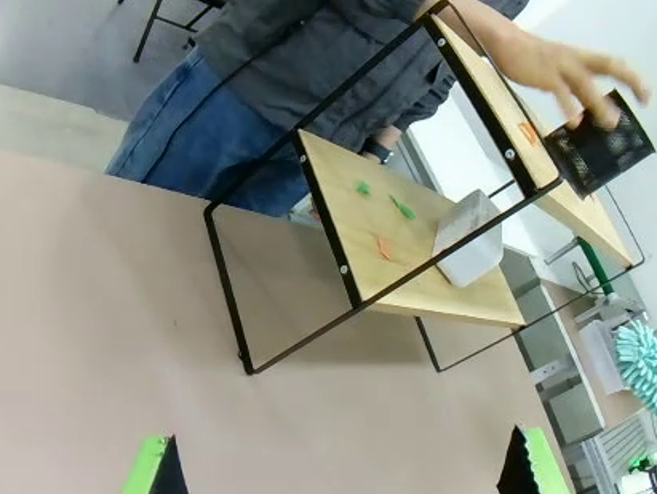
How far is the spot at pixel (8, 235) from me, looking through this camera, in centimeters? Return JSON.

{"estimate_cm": 47.7}

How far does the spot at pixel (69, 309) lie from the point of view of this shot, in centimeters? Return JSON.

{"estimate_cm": 48.3}

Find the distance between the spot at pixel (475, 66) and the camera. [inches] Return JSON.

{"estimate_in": 19.4}

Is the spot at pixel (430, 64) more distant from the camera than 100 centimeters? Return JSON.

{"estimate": false}

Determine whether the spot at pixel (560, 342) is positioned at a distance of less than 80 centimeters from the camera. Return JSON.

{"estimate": false}

